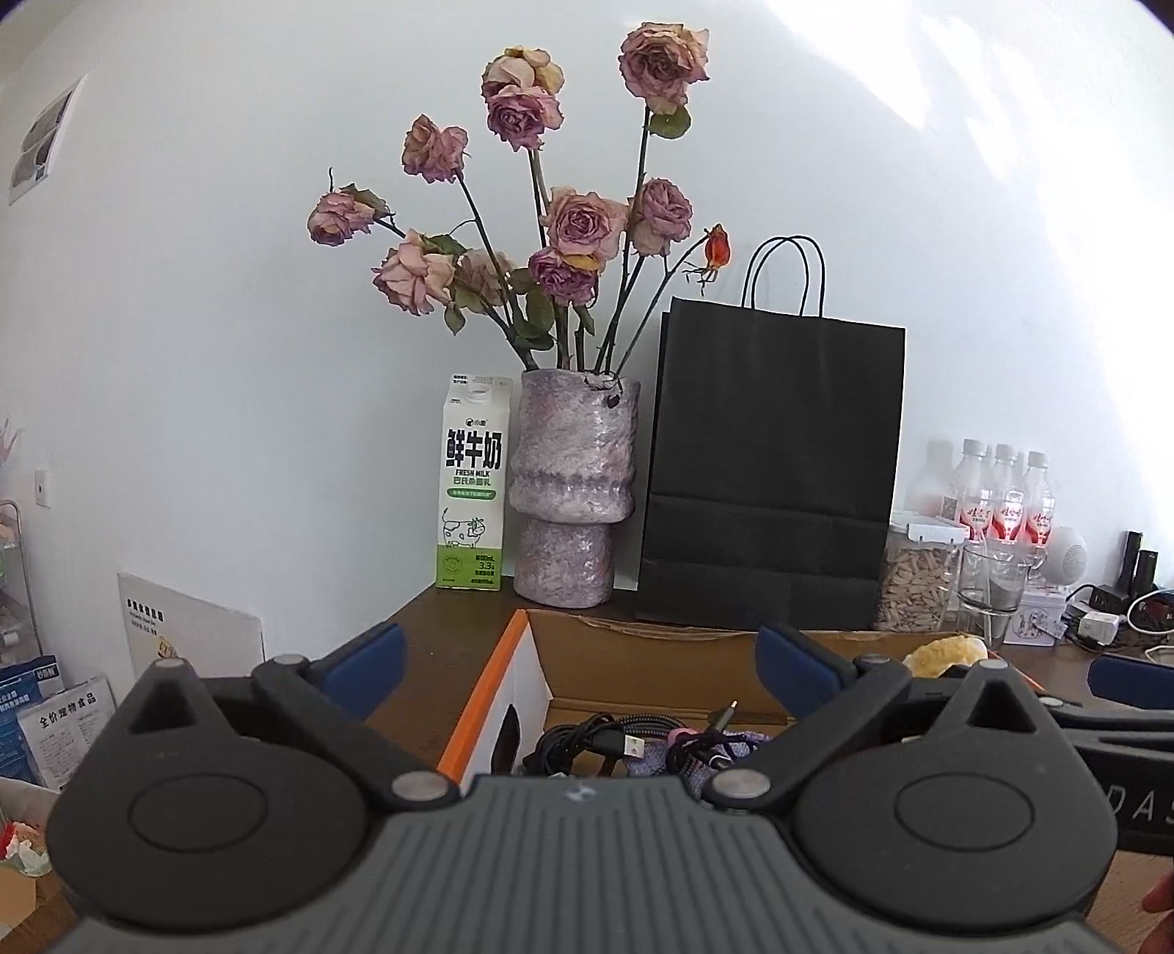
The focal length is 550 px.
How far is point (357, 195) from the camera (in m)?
0.46
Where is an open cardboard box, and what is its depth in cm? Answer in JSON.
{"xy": [704, 645], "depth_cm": 34.8}
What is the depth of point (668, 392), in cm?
53.0
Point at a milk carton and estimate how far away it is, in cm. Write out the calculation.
Position in the image: (474, 485)
Edges: (467, 588), (479, 376)
Size in the image = sqrt((479 - 467)**2 + (588 - 376)**2) = 212 px
Real size ~ 23.4 cm
Depth = focal length * real size / size in the image = 550 * 23.4 / 212 = 60.7 cm
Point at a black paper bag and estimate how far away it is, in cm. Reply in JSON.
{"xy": [771, 477], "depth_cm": 52.4}
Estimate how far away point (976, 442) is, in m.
0.55
